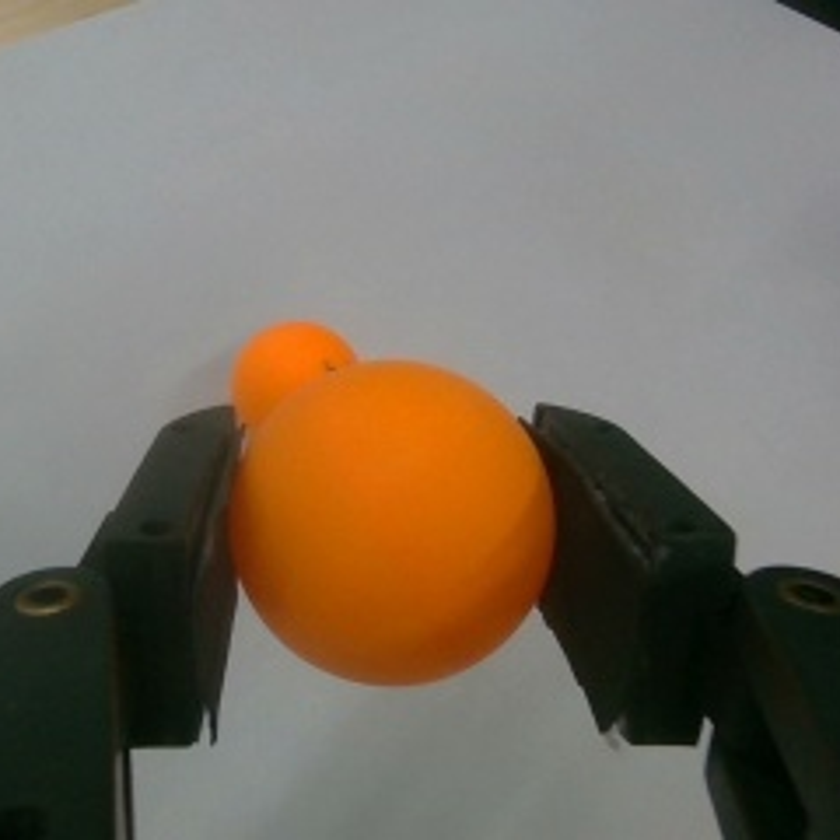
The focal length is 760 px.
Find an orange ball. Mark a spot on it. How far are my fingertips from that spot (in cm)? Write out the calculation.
Where the fingertips would meet: at (376, 470), depth ≈ 11.4 cm
Orange ball: at (292, 351), depth ≈ 21.3 cm
Forward = object depth - fingertip depth = 21.3 - 11.4 = 9.9 cm
Right of the fingertips ≈ -1.5 cm
Down from the fingertips ≈ -2.7 cm
Total distance = sqrt(forward^2 + right^2 + down^2) = sqrt(9.9^2 + (-1.5)^2 + (-2.7)^2) = 10.4 cm
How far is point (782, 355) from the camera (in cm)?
28.6
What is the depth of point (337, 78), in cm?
35.1
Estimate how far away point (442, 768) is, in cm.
19.4
